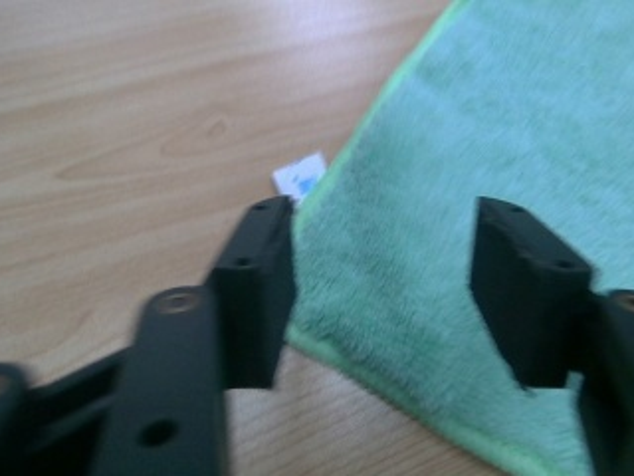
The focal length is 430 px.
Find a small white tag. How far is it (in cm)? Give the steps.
Location: (300, 177)
Endpoints: (278, 190), (326, 166)
Apparent size = sqrt((326 - 278)^2 + (190 - 166)^2) = 54 px
Physical size: about 2.1 cm
Depth = focal length * physical size / apparent size = 430 * 2.1 / 54 = 16.7 cm
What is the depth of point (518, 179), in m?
0.171
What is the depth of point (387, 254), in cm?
15.3
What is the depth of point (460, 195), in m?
0.166
